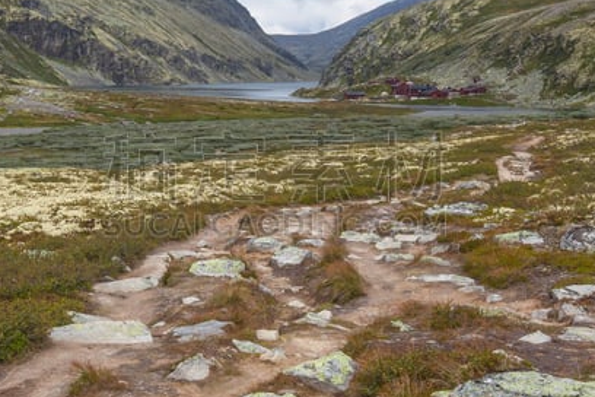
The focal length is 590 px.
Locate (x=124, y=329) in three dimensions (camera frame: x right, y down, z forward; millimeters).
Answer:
(-5102, 3835, 17131)

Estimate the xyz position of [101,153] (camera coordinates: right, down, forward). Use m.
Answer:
(-24.53, -5.55, 72.09)

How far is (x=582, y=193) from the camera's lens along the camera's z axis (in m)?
34.0

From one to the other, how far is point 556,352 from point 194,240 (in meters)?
20.2

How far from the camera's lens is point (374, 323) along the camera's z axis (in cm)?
1754

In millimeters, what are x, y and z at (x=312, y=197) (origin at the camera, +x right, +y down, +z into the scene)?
(1030, -63, 41677)

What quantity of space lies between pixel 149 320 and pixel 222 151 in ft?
184

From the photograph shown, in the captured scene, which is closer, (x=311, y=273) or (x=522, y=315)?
(x=522, y=315)

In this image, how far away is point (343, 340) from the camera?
1666cm

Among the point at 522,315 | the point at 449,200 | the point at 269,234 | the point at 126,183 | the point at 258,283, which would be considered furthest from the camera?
the point at 126,183

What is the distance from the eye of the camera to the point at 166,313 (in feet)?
62.6

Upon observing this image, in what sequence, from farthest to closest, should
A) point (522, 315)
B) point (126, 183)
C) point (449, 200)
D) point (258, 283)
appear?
point (126, 183) > point (449, 200) > point (258, 283) > point (522, 315)

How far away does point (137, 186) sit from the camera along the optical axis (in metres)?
46.2

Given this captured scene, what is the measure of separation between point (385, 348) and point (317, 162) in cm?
4559

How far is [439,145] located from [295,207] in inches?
1449

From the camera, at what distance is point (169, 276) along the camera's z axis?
22781mm

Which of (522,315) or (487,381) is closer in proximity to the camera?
(487,381)

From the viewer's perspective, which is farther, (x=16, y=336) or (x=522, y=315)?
(x=522, y=315)

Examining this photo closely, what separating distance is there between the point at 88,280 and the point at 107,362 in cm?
752

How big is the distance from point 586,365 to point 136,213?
27271 millimetres

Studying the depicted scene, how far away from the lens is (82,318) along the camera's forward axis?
57.3ft

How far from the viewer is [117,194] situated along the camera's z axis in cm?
4144

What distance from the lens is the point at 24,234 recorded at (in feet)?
95.8
